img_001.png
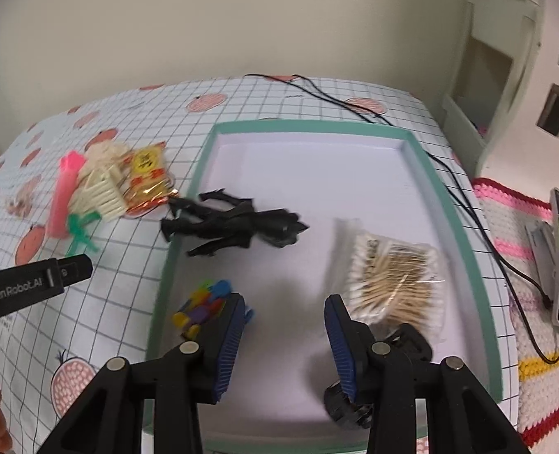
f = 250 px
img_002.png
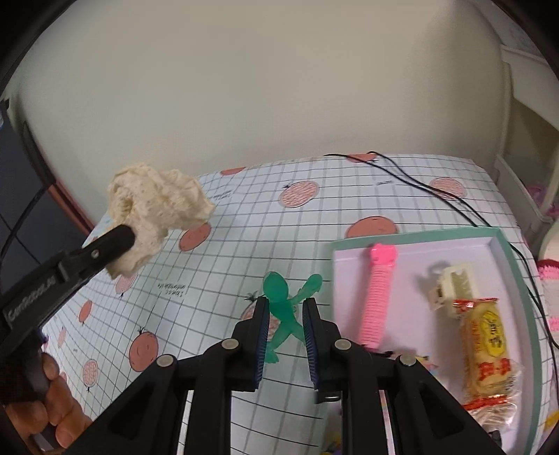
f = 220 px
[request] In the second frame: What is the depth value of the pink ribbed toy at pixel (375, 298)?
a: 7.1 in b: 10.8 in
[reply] a
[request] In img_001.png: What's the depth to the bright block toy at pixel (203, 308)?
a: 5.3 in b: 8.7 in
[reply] a
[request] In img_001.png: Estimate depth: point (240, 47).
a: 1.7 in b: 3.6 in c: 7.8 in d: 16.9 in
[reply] d
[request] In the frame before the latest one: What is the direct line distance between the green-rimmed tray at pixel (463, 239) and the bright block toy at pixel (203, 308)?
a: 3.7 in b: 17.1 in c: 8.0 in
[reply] c
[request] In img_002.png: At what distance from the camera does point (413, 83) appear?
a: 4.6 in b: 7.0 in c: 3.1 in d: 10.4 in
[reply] d
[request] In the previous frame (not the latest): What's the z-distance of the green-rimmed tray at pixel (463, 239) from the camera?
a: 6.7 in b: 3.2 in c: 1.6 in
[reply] a
